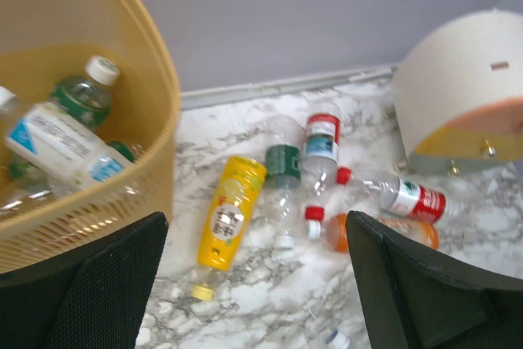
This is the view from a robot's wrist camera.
With x set to the white-labelled bottle @ (46, 136)'s center column, would img[:, x:] contain the yellow-labelled bottle @ (239, 188)'s center?
=> Yes
To close the sideways distance to the white-labelled bottle @ (46, 136), should the arm shift right or left as seen by the wrist camera?
=> Left
Suppose a radar at the camera lens pinged once. Would the echo off the white-labelled bottle @ (46, 136) arrive after the echo off the yellow-labelled bottle @ (239, 188)?
=> No
